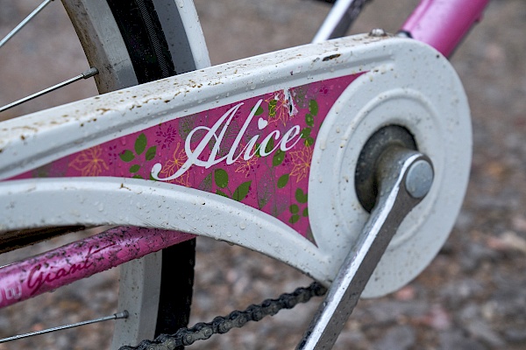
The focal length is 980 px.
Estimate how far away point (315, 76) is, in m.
0.56
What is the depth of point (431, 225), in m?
0.66
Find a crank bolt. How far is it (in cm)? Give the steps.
Position in the image: (419, 178)
Edges: (415, 198), (423, 160)
Size in the image = √((423 − 415)² + (198 − 160)²) = 39 px
Real size ≈ 2.4 cm
Depth = focal length × real size / size in the image = 980 × 2.4 / 39 = 60.3 cm
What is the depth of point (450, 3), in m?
0.68
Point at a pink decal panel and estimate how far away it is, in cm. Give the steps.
Position in the image: (226, 150)
Edges: (16, 177), (313, 143)
Size in the image = √((313 − 16)² + (177 − 143)²) = 299 px
Real size ≈ 16.5 cm
Depth = focal length × real size / size in the image = 980 × 16.5 / 299 = 54.1 cm
